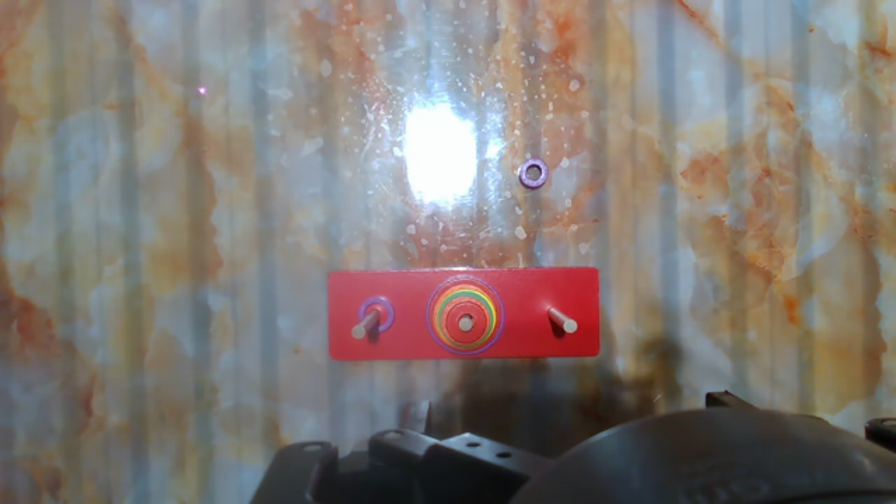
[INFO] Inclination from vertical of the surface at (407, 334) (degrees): 87°
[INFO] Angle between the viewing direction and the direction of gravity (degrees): 2°
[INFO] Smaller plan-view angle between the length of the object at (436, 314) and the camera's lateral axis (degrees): 1°
